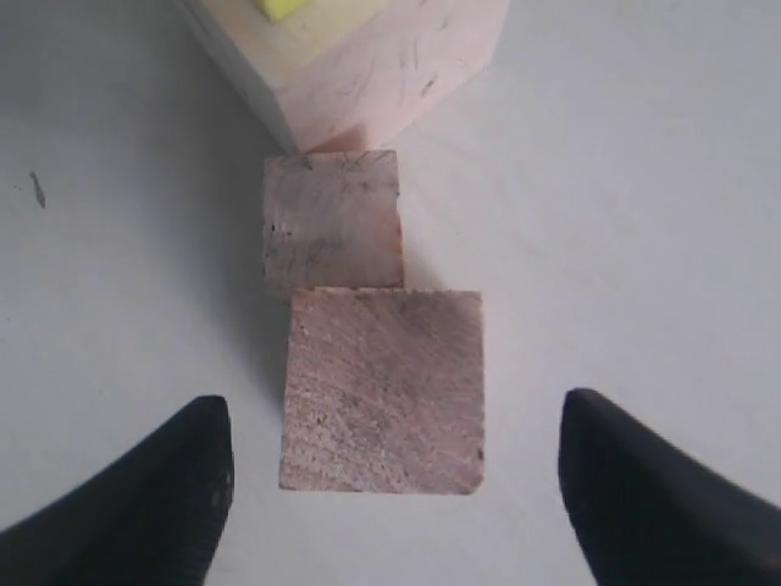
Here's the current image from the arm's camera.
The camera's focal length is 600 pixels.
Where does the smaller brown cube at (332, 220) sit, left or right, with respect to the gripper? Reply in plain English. With respect to the fingers, the smaller brown cube at (332, 220) is located on the left.
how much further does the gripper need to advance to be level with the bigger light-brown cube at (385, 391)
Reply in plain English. The fingertips would draw even with the bigger light-brown cube at (385, 391) after a forward move of 2.5 cm.
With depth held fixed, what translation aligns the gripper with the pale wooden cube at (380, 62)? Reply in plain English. To face the pale wooden cube at (380, 62) head-on, the hand should translate 0.3 cm left and 6.9 cm up.
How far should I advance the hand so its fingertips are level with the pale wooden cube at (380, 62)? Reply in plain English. Only counting the approach direction, the pale wooden cube at (380, 62) is forward of the fingertip plane by 6.3 cm.
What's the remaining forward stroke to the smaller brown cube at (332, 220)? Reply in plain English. Only counting the approach direction, the smaller brown cube at (332, 220) is forward of the fingertip plane by 5.7 cm.
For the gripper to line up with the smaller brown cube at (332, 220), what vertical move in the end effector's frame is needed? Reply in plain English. In the end effector frame, the vertical misalignment between the approach axis and the smaller brown cube at (332, 220) is 2.9 cm up.
